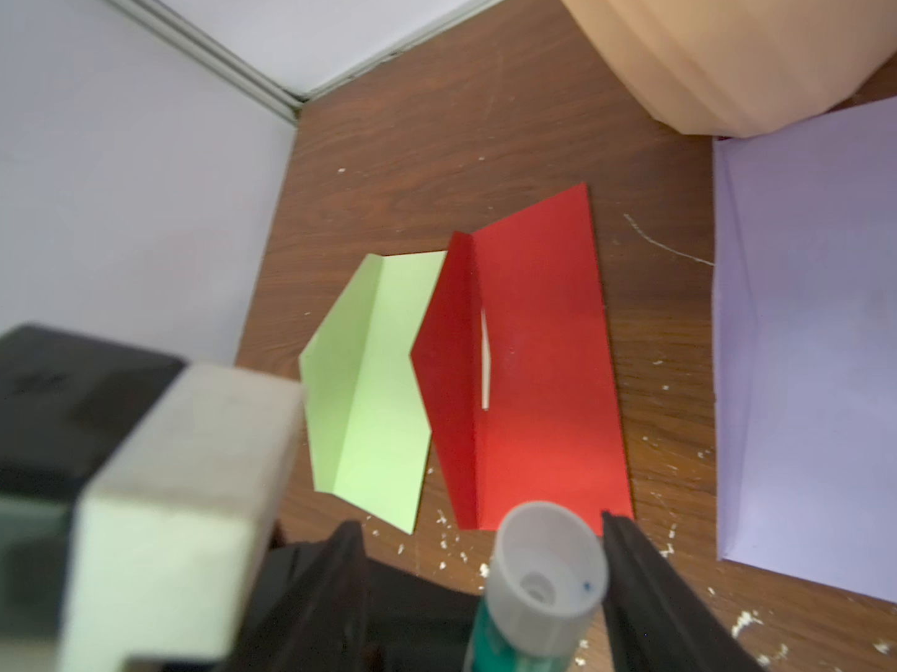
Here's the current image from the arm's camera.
Side of the red envelope at x=537, y=370 with respect to the end effector: left or right?
Answer: right
fingers to the lilac envelope at x=873, y=352 how far
Answer: 0.235 m
How far in front of the tool tip does the green envelope at x=364, y=402 sit along the gripper's axis, ignoring sideways offset?
Answer: 0.271 m
State whether the green envelope at x=364, y=402 appears left or right of the gripper.
Answer: left
Along the approach vector, what's the offset from the TCP to the red envelope at x=537, y=370?
Answer: 0.200 m
